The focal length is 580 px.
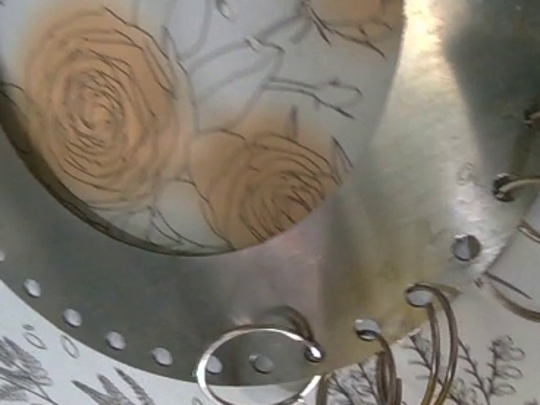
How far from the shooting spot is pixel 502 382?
93 millimetres

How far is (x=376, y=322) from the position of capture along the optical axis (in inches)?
3.91

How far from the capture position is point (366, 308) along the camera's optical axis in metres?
0.100

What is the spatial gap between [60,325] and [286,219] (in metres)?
0.062

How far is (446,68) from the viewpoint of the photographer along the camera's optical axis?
0.289 ft

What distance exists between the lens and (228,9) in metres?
0.103

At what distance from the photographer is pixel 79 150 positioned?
122 mm

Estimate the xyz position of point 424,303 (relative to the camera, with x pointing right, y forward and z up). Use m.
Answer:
(0.027, 0.096, -0.017)

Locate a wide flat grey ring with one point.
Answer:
(468,65)

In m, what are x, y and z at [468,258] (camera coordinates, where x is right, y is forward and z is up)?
(0.033, 0.091, -0.009)

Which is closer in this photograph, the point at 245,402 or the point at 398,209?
the point at 398,209

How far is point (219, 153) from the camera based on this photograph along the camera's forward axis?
108 millimetres

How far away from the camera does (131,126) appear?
0.378ft

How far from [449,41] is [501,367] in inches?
2.14

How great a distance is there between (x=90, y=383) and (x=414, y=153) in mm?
91

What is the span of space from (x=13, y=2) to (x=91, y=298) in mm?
62

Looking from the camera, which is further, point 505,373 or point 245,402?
point 245,402
